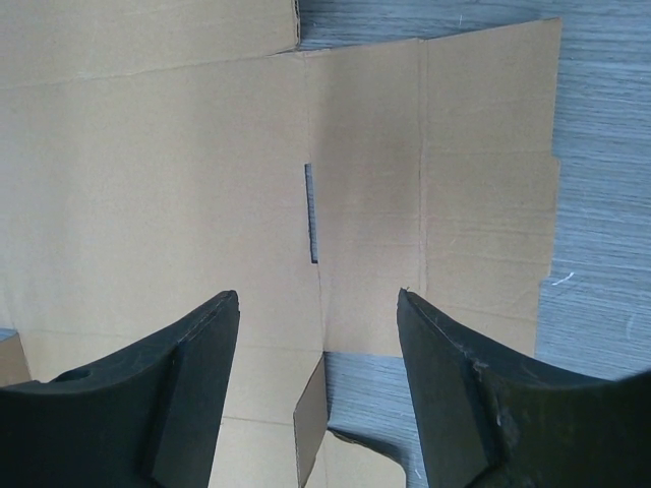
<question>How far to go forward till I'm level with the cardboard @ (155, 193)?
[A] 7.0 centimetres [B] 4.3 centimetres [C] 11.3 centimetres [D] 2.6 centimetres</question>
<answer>[C] 11.3 centimetres</answer>
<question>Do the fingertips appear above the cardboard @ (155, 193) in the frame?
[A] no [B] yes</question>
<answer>[A] no</answer>
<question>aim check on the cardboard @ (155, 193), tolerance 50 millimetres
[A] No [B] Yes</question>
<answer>[A] No</answer>
